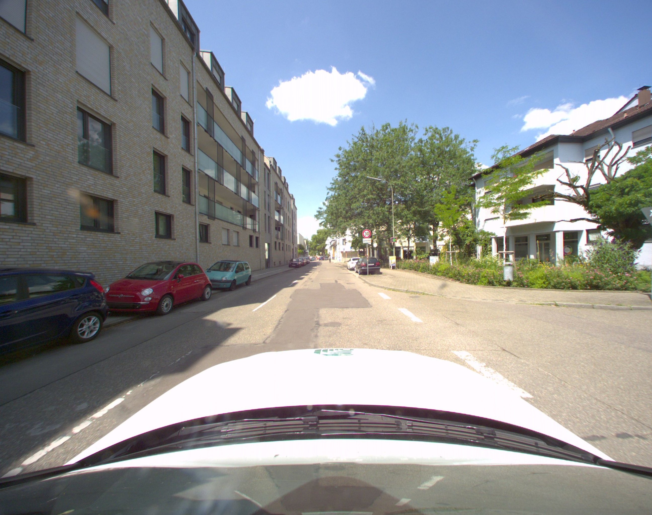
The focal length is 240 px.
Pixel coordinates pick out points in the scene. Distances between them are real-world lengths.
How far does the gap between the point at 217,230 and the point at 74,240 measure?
9831mm

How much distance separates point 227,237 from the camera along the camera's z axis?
64.0ft

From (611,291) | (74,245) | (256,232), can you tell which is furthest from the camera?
(256,232)

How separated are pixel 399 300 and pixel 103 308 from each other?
7.72m

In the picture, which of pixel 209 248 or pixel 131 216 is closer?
pixel 131 216

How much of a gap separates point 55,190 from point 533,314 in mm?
13721

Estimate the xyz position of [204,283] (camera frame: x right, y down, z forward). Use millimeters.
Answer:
(-4746, 1014, 9182)

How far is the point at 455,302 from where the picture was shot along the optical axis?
7728 millimetres

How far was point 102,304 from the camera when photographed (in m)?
5.07

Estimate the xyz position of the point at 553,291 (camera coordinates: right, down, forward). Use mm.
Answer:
(8158, 1269, 8944)

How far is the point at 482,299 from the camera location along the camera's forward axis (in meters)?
8.20

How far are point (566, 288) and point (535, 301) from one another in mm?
2532

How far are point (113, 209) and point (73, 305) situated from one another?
6593 mm

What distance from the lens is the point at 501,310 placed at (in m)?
6.53

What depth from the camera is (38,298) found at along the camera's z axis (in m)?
3.97

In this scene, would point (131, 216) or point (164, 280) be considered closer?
point (164, 280)

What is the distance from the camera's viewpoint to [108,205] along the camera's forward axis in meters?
9.28

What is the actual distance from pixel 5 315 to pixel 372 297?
27.5 feet

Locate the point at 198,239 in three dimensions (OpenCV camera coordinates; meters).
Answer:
(-8.04, -1.00, 14.86)

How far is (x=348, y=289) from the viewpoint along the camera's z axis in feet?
36.8

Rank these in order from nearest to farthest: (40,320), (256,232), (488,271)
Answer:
(40,320), (488,271), (256,232)

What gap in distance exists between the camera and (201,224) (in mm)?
15759

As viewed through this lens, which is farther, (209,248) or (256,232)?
(256,232)
